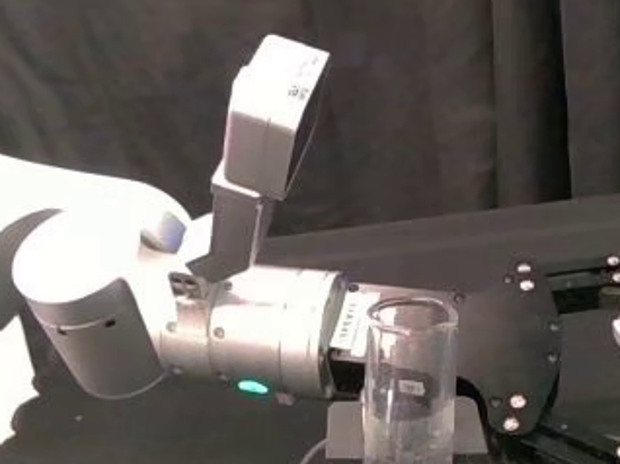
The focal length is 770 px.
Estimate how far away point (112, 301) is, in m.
0.339
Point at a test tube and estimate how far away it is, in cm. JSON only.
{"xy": [394, 355], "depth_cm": 14.2}
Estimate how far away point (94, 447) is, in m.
0.475
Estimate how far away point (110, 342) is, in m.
0.346
